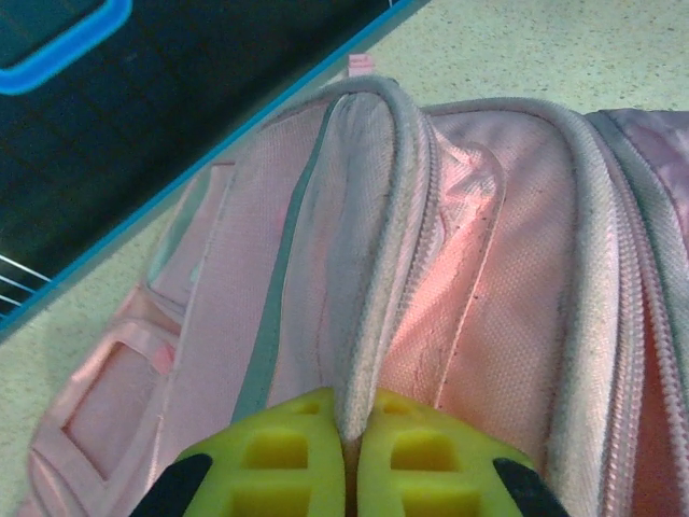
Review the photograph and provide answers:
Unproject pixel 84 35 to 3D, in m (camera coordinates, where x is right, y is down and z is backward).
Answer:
(-0.204, -0.175, -0.325)

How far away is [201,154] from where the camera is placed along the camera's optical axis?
1.522ft

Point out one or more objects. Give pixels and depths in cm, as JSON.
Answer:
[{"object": "student bag", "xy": [474, 324], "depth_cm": 9.9}]

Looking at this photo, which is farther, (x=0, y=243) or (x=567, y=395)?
(x=0, y=243)

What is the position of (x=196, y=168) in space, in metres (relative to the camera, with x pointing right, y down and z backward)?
(-0.163, -0.099, -0.462)

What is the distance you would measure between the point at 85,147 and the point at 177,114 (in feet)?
0.293

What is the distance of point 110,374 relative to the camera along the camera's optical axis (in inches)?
12.73

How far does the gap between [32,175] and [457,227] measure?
0.401 m

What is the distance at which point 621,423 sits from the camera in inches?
3.31

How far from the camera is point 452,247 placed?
10.5cm

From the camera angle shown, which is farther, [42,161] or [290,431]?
[42,161]

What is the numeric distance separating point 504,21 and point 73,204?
1.592ft

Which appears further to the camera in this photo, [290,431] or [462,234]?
[462,234]

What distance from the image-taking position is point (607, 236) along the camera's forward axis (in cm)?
9.0

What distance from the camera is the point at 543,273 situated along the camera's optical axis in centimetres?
9.6

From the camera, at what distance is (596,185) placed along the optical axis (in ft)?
0.315

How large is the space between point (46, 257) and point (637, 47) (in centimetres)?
61.9

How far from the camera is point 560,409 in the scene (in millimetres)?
80
